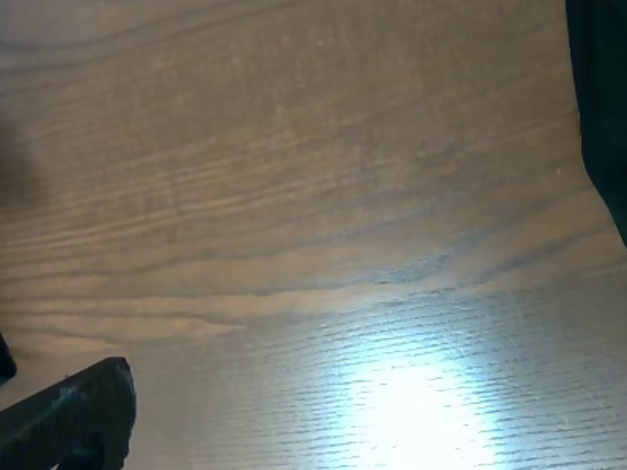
[INFO] depth reading for the surface at (269,316) (m): 0.349
[INFO] camera depth of the surface at (340,135) (m): 0.310
[INFO] the surface at (498,291) range from camera (m): 0.289
[INFO] real distance the surface at (332,294) to the surface at (340,135) (m): 0.100
[INFO] the surface at (332,294) distance from lens (m): 0.329
[INFO] lens-to-surface at (497,379) distance (m): 0.297
